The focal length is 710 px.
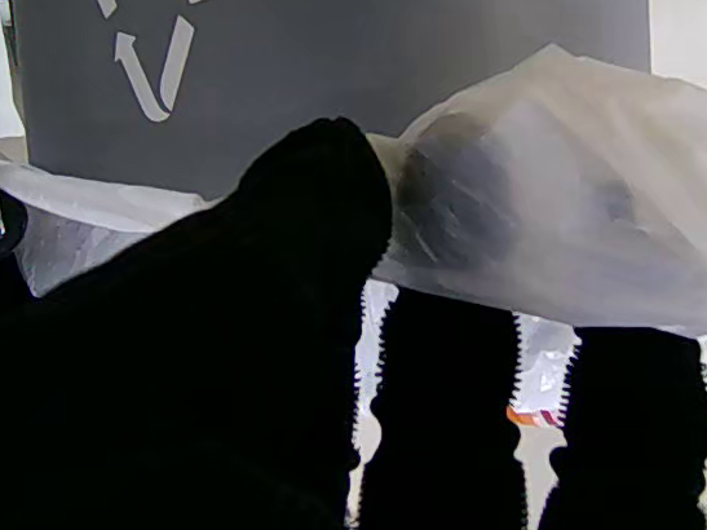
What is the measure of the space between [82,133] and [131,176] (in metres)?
0.021

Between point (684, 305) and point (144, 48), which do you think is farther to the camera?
point (144, 48)

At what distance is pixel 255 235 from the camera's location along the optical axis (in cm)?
7.7

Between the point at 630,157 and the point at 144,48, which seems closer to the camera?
the point at 630,157

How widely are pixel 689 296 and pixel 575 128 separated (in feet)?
0.106

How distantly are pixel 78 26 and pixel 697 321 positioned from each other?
0.175 m

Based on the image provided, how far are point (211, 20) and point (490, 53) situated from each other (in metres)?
0.069

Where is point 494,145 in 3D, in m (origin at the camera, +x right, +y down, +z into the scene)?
(0.024, -0.020, 0.116)

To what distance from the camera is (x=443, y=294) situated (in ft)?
0.421

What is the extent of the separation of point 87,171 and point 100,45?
3.8 cm

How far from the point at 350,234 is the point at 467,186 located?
0.035 meters

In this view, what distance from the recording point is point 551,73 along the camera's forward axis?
0.119m

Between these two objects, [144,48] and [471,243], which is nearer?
[471,243]

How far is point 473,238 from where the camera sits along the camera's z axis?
122 mm

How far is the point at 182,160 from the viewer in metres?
0.190

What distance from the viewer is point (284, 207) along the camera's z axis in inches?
3.38

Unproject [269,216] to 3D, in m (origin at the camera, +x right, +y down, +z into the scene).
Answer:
(-0.010, -0.006, 0.083)

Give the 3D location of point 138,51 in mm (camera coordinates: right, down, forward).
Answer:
(-58, -58, 186)

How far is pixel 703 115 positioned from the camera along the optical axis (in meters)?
0.116

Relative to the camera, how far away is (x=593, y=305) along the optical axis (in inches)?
4.70

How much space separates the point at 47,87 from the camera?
20.9 centimetres
